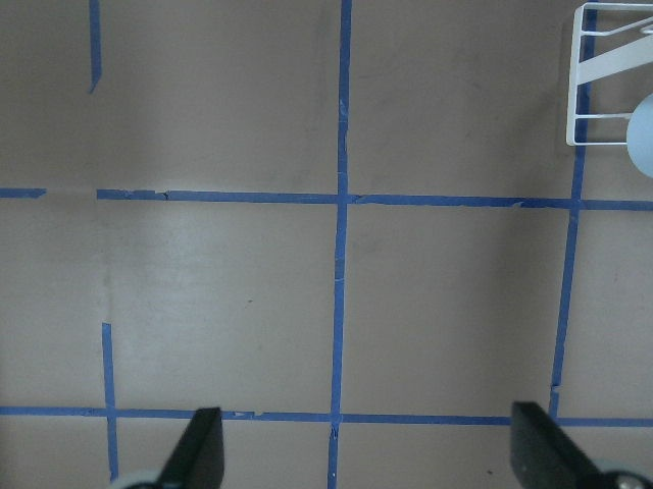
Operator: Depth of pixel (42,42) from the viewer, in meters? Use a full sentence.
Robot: Pixel (42,42) lies at roughly 0.461 meters from the camera.
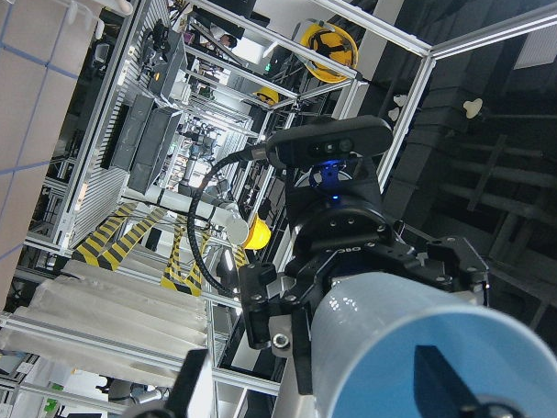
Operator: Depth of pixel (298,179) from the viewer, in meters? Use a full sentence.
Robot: Pixel (298,179) lies at roughly 0.309 meters from the camera.
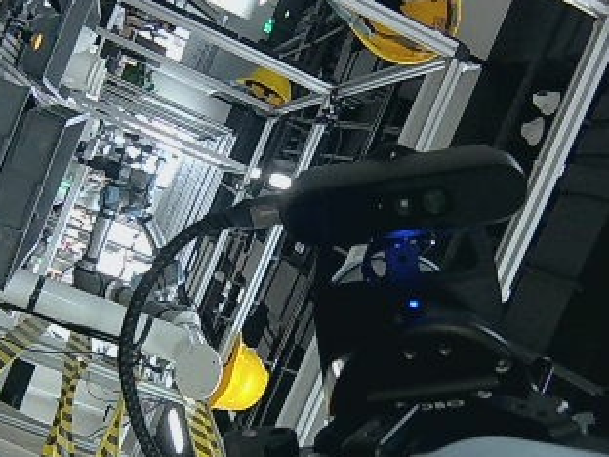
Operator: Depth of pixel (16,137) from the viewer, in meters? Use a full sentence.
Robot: Pixel (16,137) lies at roughly 1.946 meters from the camera.
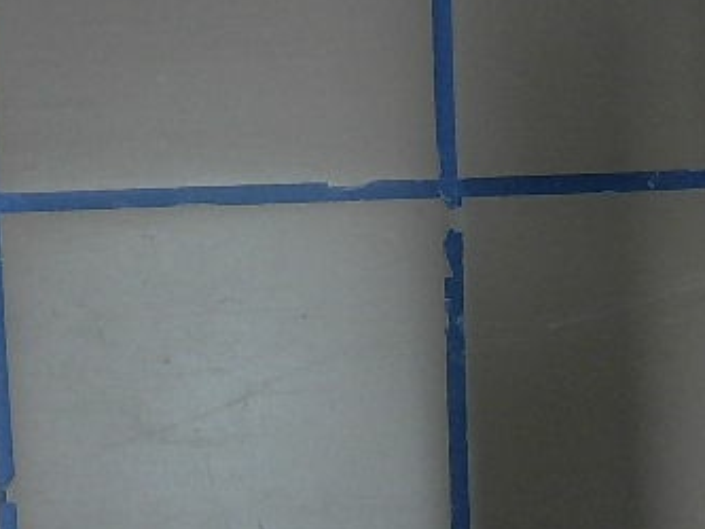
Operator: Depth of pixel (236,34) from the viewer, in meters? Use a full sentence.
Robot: Pixel (236,34) lies at roughly 0.499 meters from the camera.
